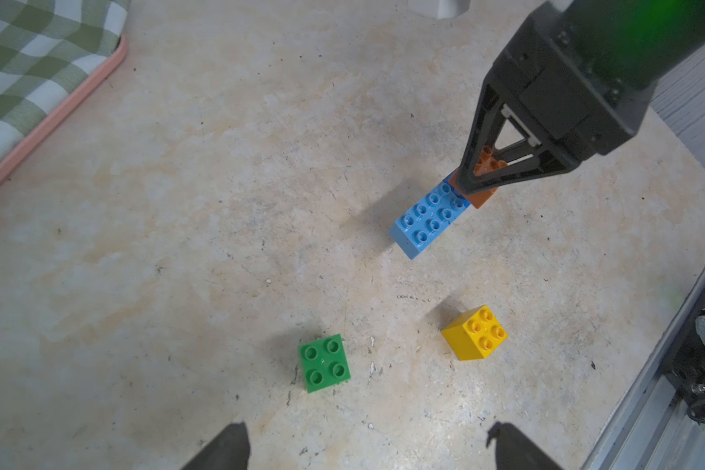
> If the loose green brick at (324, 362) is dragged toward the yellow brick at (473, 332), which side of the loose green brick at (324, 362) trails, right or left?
left
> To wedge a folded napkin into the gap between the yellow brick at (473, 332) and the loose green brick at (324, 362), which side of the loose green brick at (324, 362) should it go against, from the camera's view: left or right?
right
